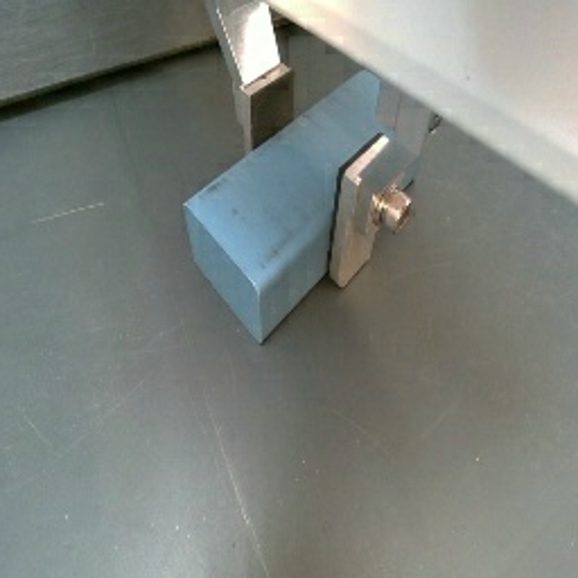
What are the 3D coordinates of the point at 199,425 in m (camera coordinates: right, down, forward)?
(-0.027, 0.033, 0.114)

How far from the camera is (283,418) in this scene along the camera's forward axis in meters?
0.116

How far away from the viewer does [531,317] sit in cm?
13.6

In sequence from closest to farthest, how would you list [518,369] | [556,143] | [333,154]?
[556,143], [518,369], [333,154]

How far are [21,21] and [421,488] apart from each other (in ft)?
0.783

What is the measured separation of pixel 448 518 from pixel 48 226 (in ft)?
0.567

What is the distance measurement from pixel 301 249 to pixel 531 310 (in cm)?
9.3

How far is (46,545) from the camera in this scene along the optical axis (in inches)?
3.87

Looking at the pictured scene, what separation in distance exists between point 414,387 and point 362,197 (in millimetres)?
52

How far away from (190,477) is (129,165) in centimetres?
11.7

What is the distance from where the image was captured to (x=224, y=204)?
0.133m

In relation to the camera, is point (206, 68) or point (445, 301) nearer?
point (445, 301)

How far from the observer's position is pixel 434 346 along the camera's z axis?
12.9 cm

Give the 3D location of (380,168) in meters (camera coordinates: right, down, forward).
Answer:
(0.034, -0.032, 0.122)

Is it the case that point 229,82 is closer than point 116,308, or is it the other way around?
point 116,308

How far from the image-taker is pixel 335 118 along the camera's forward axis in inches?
6.26

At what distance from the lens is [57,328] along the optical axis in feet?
0.424

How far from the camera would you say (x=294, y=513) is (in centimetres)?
10.3

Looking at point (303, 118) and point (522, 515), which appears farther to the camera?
point (303, 118)

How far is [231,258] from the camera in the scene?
0.400 ft

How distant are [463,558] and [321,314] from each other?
7.1 cm

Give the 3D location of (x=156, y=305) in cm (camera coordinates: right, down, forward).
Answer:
(-4.8, 0.4, 13.4)

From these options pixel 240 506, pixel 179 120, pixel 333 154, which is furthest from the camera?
pixel 179 120
